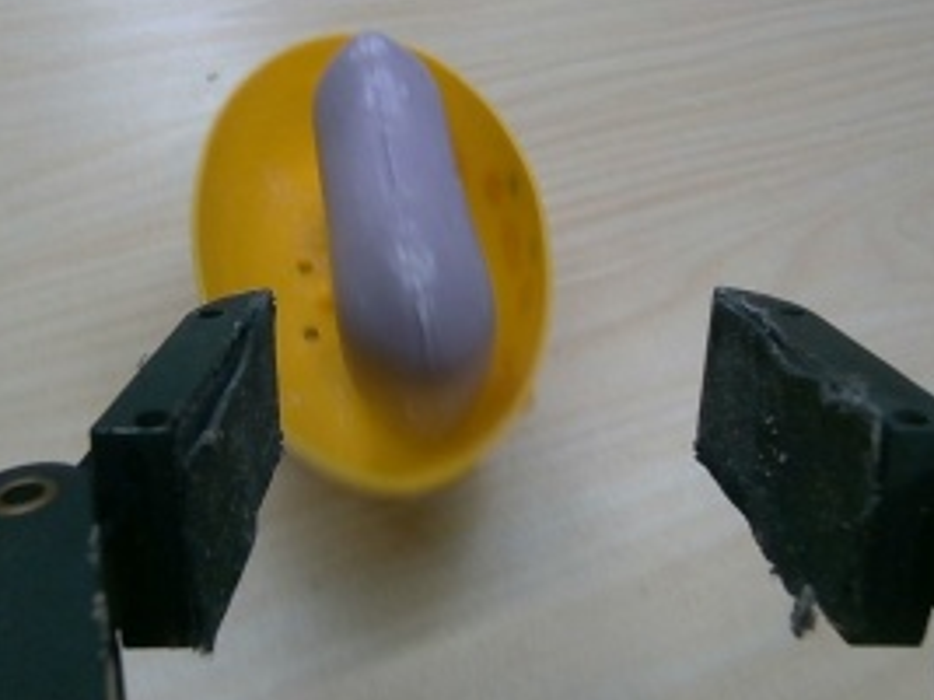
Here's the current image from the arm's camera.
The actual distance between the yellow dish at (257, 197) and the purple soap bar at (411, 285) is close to 2.7 inches.
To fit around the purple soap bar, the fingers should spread 1.1 inches.
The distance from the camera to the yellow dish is 7.8 inches.
